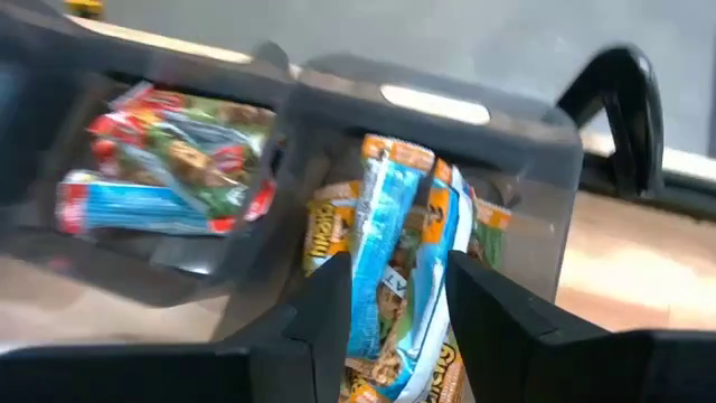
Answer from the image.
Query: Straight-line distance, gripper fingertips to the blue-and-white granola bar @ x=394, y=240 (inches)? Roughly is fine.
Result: 3 inches
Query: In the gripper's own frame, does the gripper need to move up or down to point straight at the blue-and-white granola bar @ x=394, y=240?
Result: down
